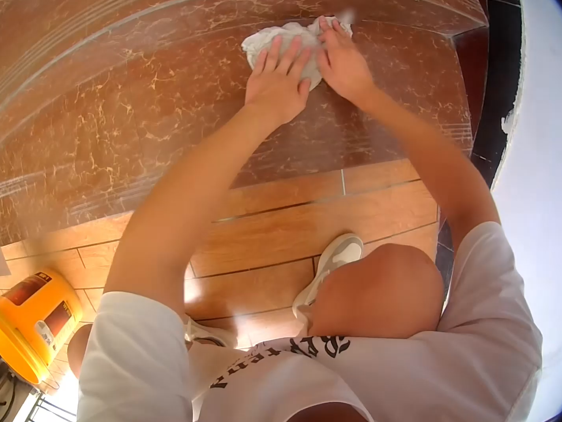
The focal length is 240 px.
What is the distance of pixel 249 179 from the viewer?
453mm

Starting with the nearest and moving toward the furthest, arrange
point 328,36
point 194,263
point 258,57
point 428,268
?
point 428,268, point 328,36, point 258,57, point 194,263

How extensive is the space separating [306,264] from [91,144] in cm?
63.4

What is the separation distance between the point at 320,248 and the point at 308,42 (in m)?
0.53

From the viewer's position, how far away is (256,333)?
74.7 centimetres

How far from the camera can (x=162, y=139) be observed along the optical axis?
0.40 meters

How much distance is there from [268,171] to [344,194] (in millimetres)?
288

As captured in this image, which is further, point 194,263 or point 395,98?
point 194,263

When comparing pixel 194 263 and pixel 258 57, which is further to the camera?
pixel 194 263

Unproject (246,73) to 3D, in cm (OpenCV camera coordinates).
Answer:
(-5.6, -25.2, 39.0)

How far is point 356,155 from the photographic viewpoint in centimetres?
46.4

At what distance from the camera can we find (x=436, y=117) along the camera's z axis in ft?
1.53

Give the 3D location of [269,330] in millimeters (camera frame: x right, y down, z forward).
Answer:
(-30, 400, 748)

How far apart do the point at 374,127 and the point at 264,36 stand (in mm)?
278

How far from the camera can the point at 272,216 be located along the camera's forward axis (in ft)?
2.10

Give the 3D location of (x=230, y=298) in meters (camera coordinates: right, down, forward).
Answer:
(-0.152, 0.270, 0.706)

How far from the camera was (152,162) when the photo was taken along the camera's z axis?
0.41m

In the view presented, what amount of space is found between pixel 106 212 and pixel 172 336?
39.7 centimetres

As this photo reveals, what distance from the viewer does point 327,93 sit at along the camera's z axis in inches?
16.65

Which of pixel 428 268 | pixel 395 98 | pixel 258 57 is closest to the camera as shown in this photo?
pixel 428 268

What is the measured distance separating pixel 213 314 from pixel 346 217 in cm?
52.3

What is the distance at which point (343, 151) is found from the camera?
45.6 cm

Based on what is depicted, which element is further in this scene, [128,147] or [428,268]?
[128,147]
